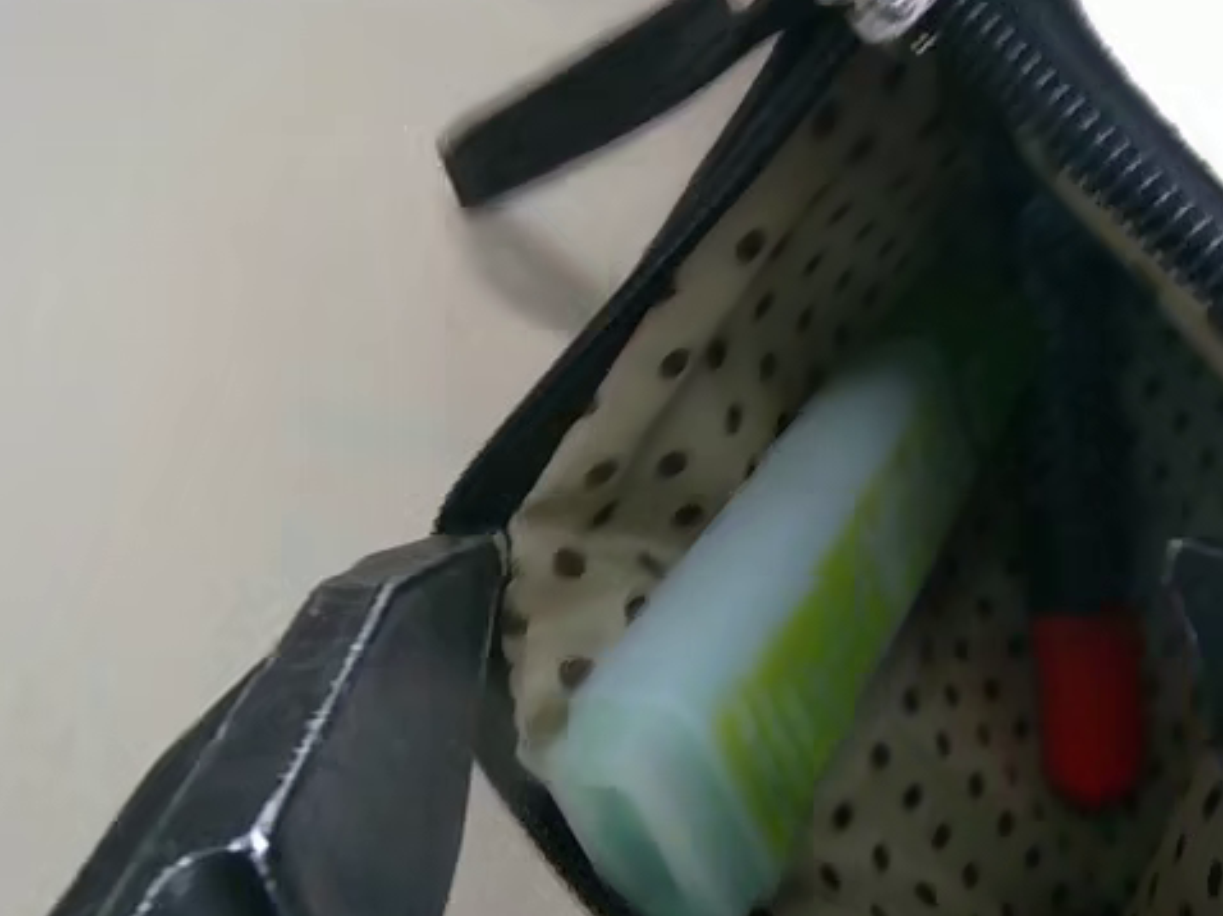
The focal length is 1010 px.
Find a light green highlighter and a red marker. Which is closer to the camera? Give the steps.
Light green highlighter: at (758, 661), depth ≈ 9.1 cm
Red marker: at (1086, 607), depth ≈ 12.3 cm
Compare the depths: 9.1 < 12.3
Closer to the camera: light green highlighter
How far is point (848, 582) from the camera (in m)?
0.101
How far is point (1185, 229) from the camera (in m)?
0.074
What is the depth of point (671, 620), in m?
0.090
